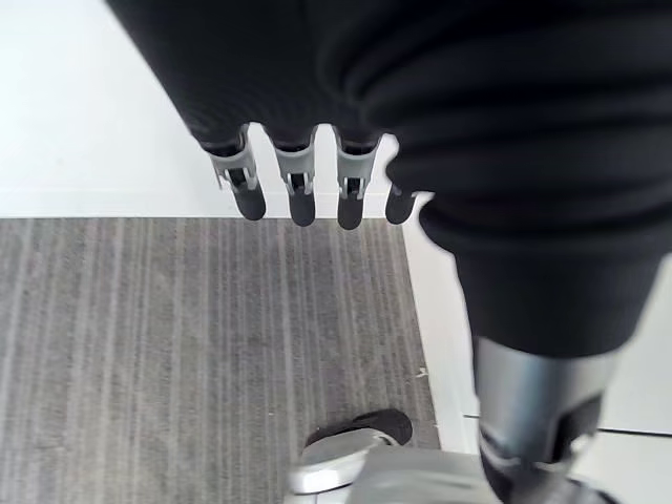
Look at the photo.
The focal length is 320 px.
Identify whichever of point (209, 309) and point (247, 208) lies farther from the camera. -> point (209, 309)
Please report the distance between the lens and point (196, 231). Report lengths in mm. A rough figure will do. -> 564 mm
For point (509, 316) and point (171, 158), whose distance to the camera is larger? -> point (171, 158)
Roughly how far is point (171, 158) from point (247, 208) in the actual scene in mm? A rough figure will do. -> 388 mm
